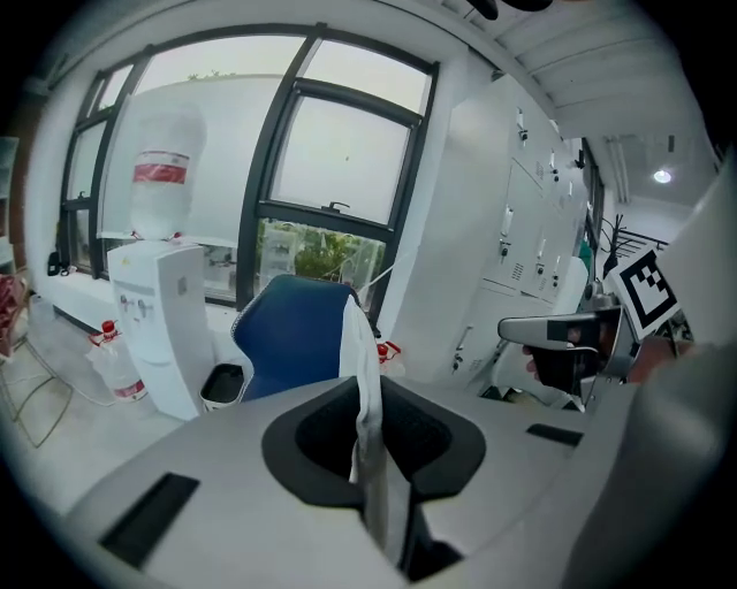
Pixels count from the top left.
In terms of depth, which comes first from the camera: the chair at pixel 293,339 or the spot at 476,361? The chair at pixel 293,339.
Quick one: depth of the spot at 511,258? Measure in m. 0.563 m.
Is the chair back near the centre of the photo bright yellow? No, it is blue.
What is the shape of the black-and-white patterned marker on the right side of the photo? Roughly square
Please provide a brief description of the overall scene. The photo shows an indoor room through a wide-angle lens, with a gripper in the foreground and a strip of white material between its jaws. Behind it are a blue chair, a white water dispenser with a large bottle on top, and dark-framed windows. Tall light-coloured lockers stand to the right.
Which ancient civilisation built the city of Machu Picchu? Machu Picchu was built by the Inca civilisation.
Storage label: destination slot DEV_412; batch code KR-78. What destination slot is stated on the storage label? The destination slot is DEV_412.
